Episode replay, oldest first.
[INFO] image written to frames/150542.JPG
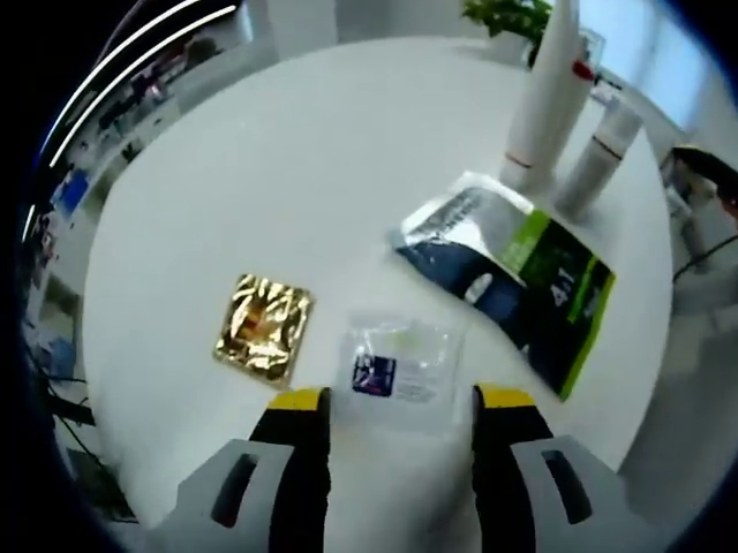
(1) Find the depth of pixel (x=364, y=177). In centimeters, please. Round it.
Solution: 19 centimeters
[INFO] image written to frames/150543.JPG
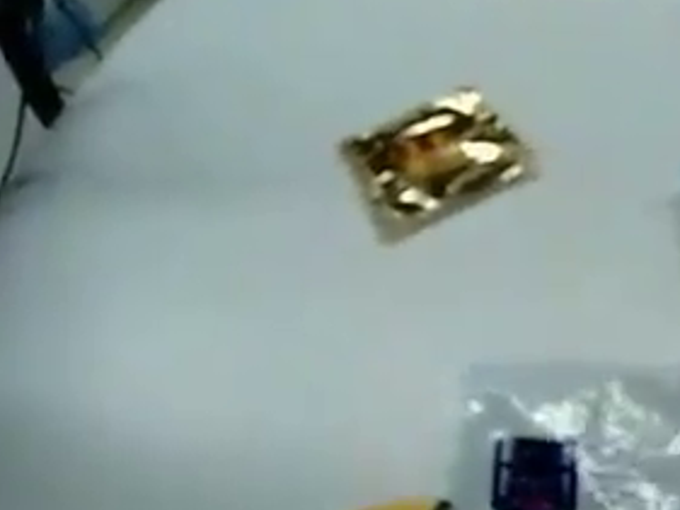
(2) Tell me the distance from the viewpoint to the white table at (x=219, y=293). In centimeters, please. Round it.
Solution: 19 centimeters
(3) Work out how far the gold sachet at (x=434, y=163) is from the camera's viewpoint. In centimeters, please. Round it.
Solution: 20 centimeters
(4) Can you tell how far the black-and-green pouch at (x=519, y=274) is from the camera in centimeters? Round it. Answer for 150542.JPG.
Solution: 14 centimeters
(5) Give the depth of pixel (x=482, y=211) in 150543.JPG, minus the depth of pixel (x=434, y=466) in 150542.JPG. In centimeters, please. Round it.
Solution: 7 centimeters
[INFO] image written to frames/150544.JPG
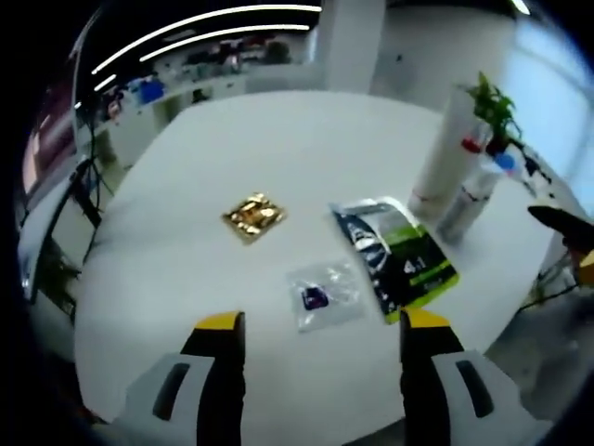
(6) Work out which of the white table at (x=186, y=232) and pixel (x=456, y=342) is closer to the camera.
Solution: pixel (x=456, y=342)
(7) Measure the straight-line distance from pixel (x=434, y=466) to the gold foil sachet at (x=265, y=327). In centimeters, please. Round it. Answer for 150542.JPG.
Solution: 13 centimeters
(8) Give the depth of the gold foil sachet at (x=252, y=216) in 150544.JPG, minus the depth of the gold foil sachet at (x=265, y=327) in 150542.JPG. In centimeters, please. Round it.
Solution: 10 centimeters
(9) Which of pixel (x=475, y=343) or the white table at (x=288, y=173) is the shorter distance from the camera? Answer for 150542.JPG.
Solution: pixel (x=475, y=343)
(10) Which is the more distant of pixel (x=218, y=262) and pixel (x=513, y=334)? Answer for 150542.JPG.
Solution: pixel (x=218, y=262)
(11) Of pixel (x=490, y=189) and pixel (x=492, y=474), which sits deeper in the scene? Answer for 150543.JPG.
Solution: pixel (x=490, y=189)
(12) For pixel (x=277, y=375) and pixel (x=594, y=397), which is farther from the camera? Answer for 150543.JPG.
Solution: pixel (x=277, y=375)
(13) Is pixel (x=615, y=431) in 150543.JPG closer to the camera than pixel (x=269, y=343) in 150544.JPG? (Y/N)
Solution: Y
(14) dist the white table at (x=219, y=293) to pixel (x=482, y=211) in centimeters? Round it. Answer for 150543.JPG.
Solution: 10 centimeters
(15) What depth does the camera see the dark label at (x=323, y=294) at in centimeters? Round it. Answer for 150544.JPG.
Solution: 18 centimeters
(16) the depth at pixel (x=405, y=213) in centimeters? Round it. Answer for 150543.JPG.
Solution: 19 centimeters
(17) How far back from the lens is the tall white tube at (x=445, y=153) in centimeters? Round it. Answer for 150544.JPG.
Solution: 19 centimeters
